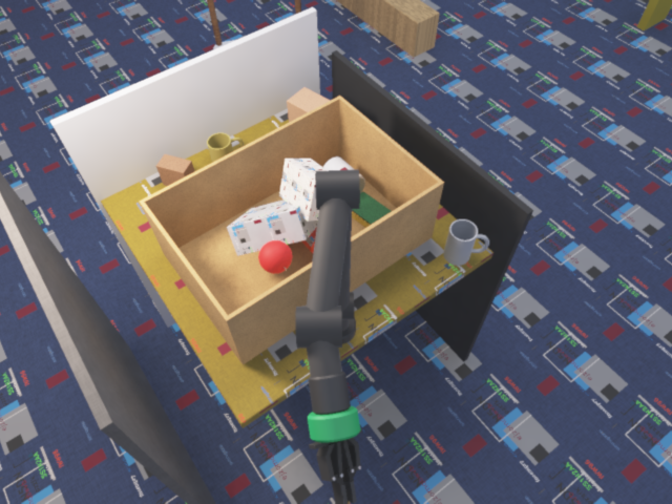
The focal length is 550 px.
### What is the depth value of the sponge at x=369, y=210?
4.9 ft

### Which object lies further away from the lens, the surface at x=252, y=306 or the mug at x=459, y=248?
the mug at x=459, y=248

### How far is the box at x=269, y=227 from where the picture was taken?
4.2 ft

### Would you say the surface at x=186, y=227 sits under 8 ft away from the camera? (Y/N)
Y

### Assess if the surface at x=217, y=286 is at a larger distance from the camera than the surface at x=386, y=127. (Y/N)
N

